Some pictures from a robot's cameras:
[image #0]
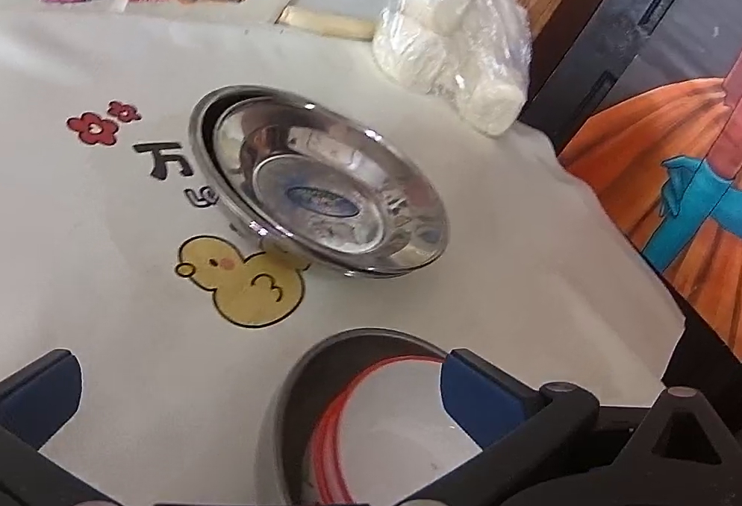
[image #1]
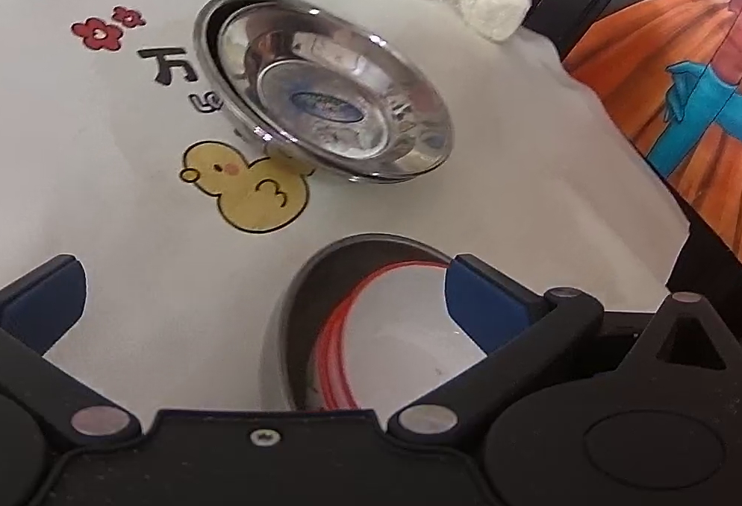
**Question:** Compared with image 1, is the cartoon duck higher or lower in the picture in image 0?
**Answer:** Lower

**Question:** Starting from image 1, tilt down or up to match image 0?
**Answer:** Up

